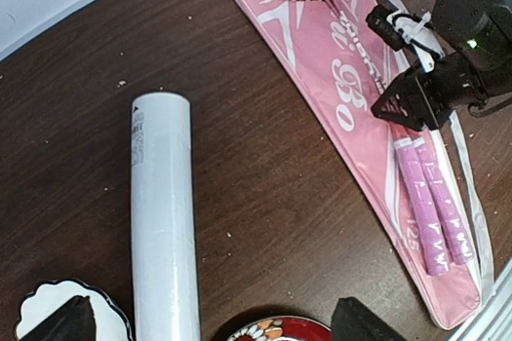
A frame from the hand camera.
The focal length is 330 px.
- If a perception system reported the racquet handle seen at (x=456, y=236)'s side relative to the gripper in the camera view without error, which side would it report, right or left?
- right
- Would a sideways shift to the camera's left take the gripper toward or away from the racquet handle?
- away from
